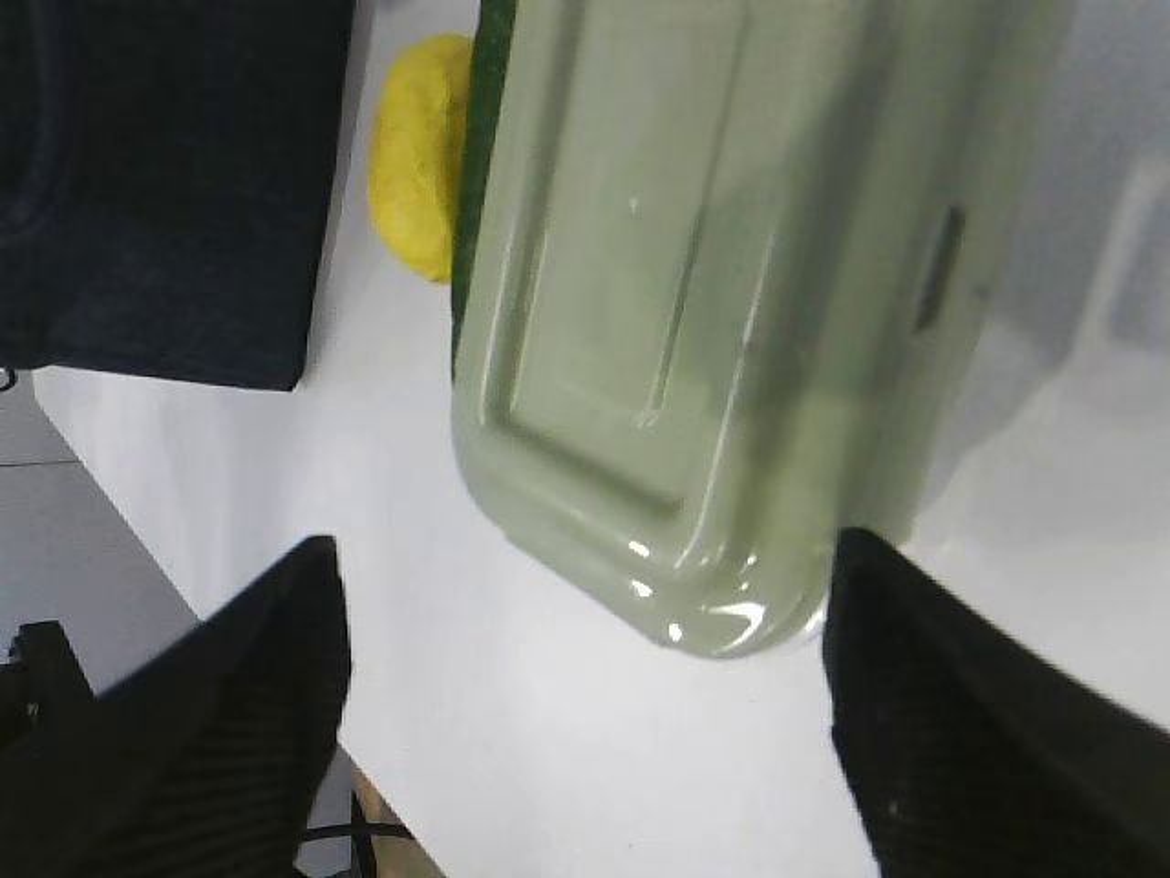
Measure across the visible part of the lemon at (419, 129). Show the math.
Physical span ≈ 6.1 cm
Edge pixels: (406, 261), (429, 41)
Span in pixels = √((429 - 406)² + (261 - 41)²) = 221 px
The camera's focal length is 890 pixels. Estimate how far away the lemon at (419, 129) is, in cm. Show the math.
Depth = focal length · physical span / span in pixels = 890 · 6.1 / 221 = 24.6 cm
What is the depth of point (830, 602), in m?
0.12
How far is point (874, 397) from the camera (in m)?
0.13
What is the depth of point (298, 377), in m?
0.39
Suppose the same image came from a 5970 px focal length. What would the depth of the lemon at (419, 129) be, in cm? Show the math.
Depth = focal length · physical span / span in pixels = 5970 · 6.1 / 221 = 164.8 cm
